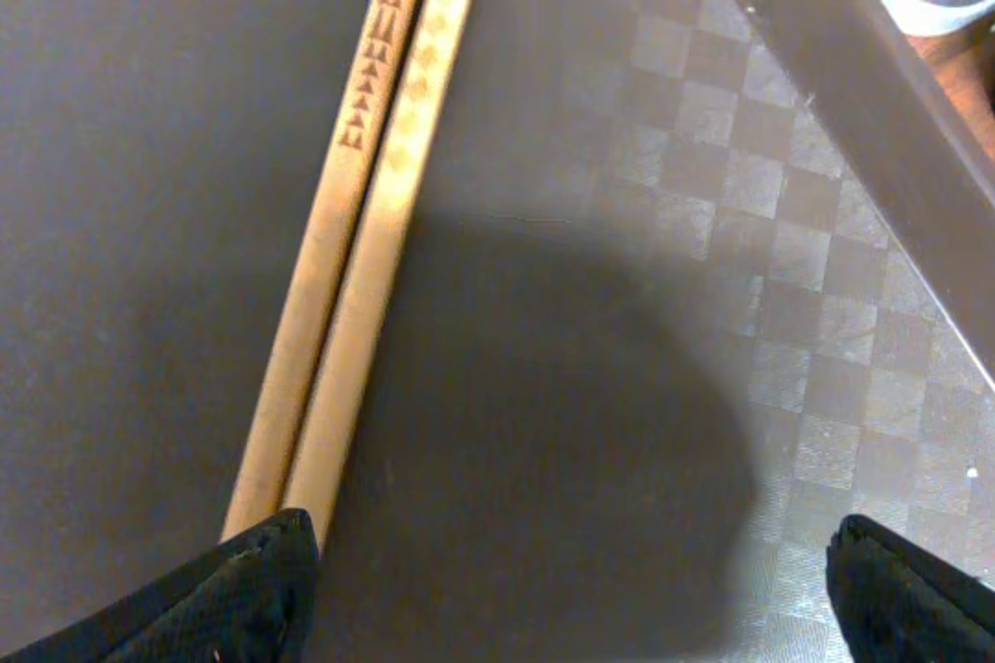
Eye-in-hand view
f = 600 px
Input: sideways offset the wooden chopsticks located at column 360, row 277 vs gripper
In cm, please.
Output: Left: 3.9 centimeters.
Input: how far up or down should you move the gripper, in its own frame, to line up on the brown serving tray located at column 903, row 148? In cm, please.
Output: Up: 5.3 centimeters.
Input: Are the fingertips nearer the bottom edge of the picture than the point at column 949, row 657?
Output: No.
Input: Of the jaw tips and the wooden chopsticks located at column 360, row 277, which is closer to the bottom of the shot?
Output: The jaw tips.
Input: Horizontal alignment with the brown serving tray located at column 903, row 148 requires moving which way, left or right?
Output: Right.
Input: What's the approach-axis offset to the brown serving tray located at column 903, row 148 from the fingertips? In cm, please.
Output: Approximately 5.6 centimeters.
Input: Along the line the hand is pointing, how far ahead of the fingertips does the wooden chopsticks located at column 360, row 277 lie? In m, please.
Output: Approximately 0.032 meters.
